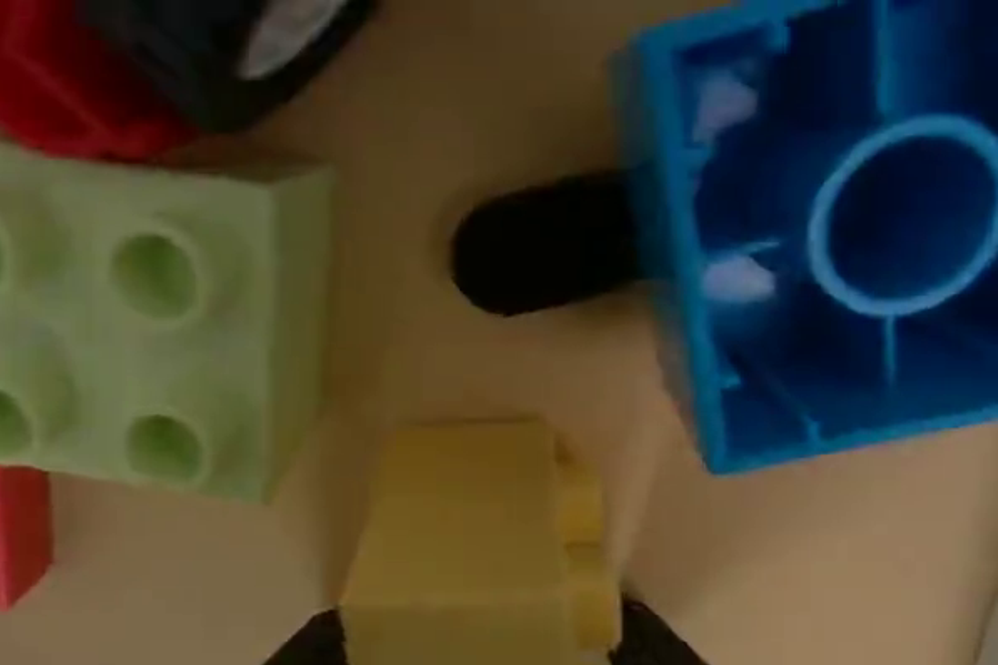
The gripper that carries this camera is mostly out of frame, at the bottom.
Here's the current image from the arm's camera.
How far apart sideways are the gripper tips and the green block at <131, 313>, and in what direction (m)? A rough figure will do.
0.03 m left

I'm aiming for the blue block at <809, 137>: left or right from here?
Right

